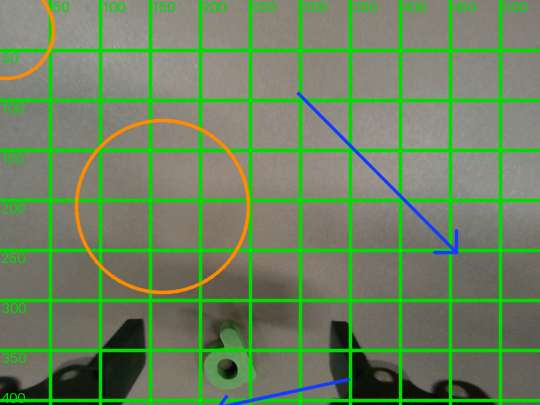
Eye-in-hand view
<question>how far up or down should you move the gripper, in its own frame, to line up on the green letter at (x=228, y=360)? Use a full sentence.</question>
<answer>To line the gripper up with the green letter at (x=228, y=360) in its own frame, it must move 0.6 inches down.</answer>
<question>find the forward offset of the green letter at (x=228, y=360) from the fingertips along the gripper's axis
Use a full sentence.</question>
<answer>The axial distance from the jaws to the green letter at (x=228, y=360) is 0.5 inches.</answer>
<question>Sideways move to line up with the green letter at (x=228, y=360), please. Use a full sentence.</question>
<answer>The lateral move that lines the hand up with the green letter at (x=228, y=360) is 0.2 inches to the left.</answer>
